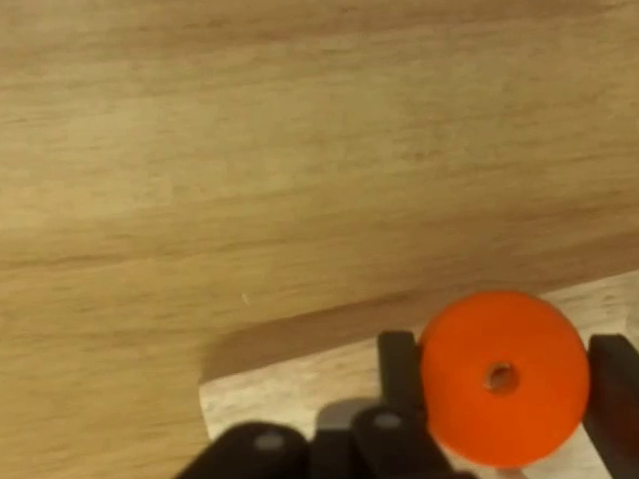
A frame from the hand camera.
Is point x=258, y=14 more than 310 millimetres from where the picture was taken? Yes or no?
No.

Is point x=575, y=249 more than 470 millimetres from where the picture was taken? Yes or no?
No.

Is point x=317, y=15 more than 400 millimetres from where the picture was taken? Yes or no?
No.

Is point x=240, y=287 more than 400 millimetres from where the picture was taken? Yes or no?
No.

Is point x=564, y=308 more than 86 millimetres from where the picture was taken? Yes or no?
Yes.

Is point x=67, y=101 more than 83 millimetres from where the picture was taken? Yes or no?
Yes.

